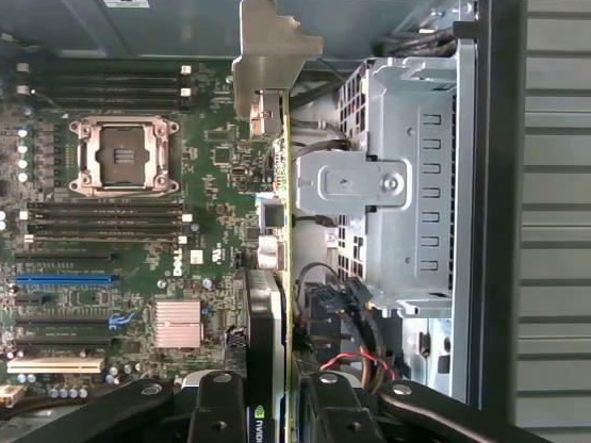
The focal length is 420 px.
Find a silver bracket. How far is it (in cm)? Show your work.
Position in the image: (339, 183)
Edges: (351, 151), (351, 215)
Apparent size = 215 - 151 = 64 px
Real size ≈ 4.9 cm
Distance = focal length × real size / apparent size = 420 × 4.9 / 64 = 32.2 cm
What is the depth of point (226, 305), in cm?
40.3
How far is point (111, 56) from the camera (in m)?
0.388
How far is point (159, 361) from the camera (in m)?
0.401
